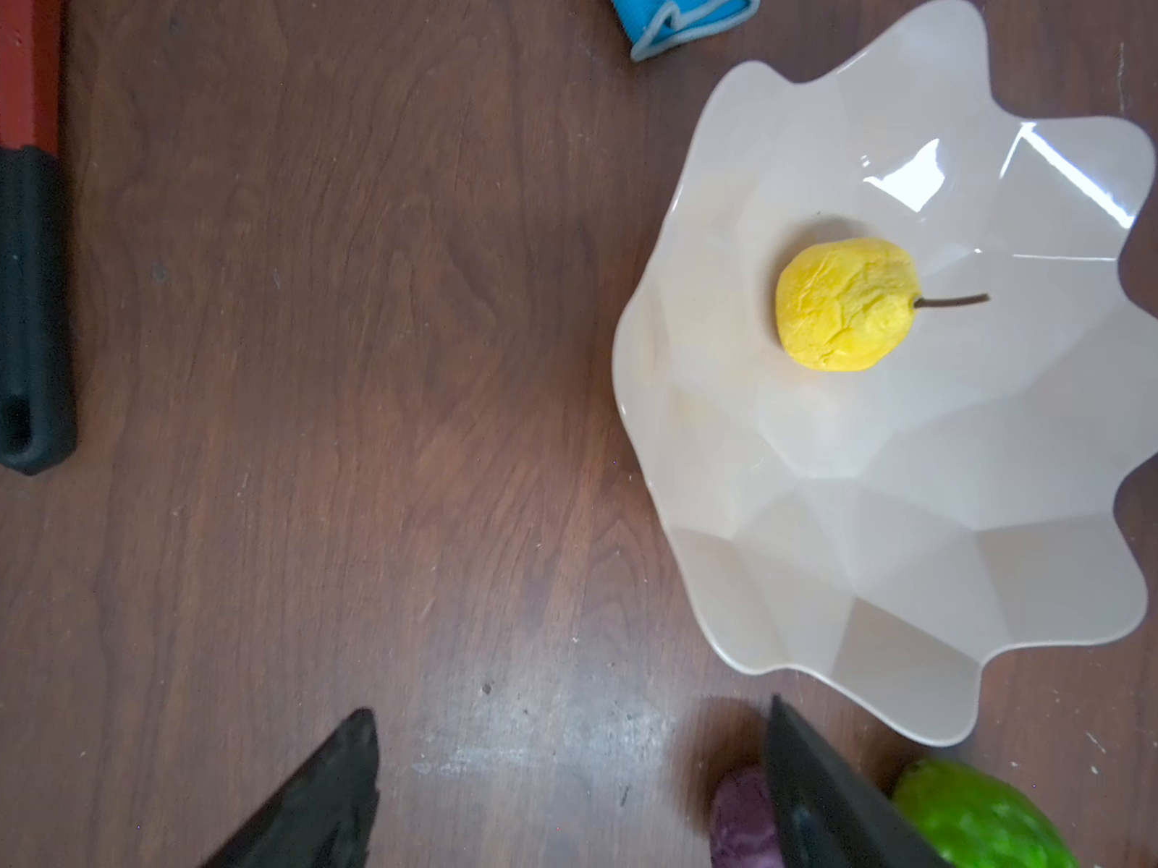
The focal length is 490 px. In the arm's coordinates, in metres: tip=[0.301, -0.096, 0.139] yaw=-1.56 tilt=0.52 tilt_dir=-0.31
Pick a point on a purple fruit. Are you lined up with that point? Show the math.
Purple fruit: pixel (736, 819)
Spot straight below the gripper: (519, 573)
Offset right in the image ≈ 0.091 m
Offset up in the image ≈ -0.097 m
Image right, in the arm's axes = (cos(yaw), sin(yaw)) = (cos(-1.56), sin(-1.56)) = (0.011, -1.000)
Image up, in the arm's axes = (-sin(yaw), cos(yaw)) = (1.000, 0.011)
Move = offset right × image right + offset up × image up = 0.091 × (0.011, -1.000) + (-0.097) × (1.000, 0.011) = (-0.096, -0.092) m
Goal = tip + move = (0.301, -0.096) + (-0.096, -0.092) = (0.205, -0.188) m
Distance to move = √((-0.096)² + (-0.092)²) = 0.133 m
Lined up (within 0.02 m)? 0.133 ≥ 0.02, so no
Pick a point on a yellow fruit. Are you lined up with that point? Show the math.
Yellow fruit: pixel (847, 304)
Spot straight below the gripper: (519, 573)
Offset right in the image ≈ 0.133 m
Offset up in the image ≈ 0.109 m
Image right, in the arm's axes = (cos(yaw), sin(yaw)) = (cos(-1.56), sin(-1.56)) = (0.011, -1.000)
Image up, in the arm's axes = (-sin(yaw), cos(yaw)) = (1.000, 0.011)
Move = offset right × image right + offset up × image up = 0.133 × (0.011, -1.000) + 0.109 × (1.000, 0.011) = (0.110, -0.132) m
Goal = tip + move = (0.301, -0.096) + (0.110, -0.132) = (0.411, -0.228) m
Distance to move = √(0.110² + (-0.132)²) = 0.172 m
Lined up (within 0.02 m)? 0.172 ≥ 0.02, so no
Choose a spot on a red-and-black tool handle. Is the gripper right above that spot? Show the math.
Red-and-black tool handle: pixel (22, 262)
Spot straight below the gripper: (519, 573)
Offset right in the image ≈ -0.180 m
Offset up in the image ≈ 0.115 m
Image right, in the arm's axes = (cos(yaw), sin(yaw)) = (cos(-1.56), sin(-1.56)) = (0.011, -1.000)
Image up, in the arm's axes = (-sin(yaw), cos(yaw)) = (1.000, 0.011)
Move = offset right × image right + offset up × image up = -0.180 × (0.011, -1.000) + 0.115 × (1.000, 0.011) = (0.113, 0.181) m
Goal = tip + move = (0.301, -0.096) + (0.113, 0.181) = (0.414, 0.085) m
Distance to move = √(0.113² + 0.181²) = 0.213 m
Lined up (within 0.02 m)? 0.213 ≥ 0.02, so no
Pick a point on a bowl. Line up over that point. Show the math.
Bowl: pixel (906, 541)
Spot straight below the gripper: (519, 573)
Offset right in the image ≈ 0.178 m
Offset up in the image ≈ 0.012 m
Image right, in the arm's axes = (cos(yaw), sin(yaw)) = (cos(-1.56), sin(-1.56)) = (0.011, -1.000)
Image up, in the arm's axes = (-sin(yaw), cos(yaw)) = (1.000, 0.011)
Move = offset right × image right + offset up × image up = 0.178 × (0.011, -1.000) + 0.012 × (1.000, 0.011) = (0.014, -0.178) m
Goal = tip + move = (0.301, -0.096) + (0.014, -0.178) = (0.315, -0.274) m
Distance to move = √(0.014² + (-0.178)²) = 0.179 m
Already lined up (within 0.02 m)? 0.179 ≥ 0.02, so no
